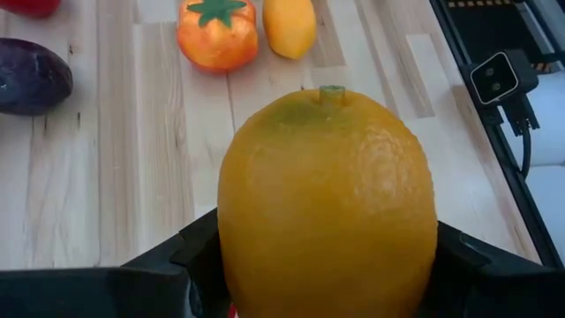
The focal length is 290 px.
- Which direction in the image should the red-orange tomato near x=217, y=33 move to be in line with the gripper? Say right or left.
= right
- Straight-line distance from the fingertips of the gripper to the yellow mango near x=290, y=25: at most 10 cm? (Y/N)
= N
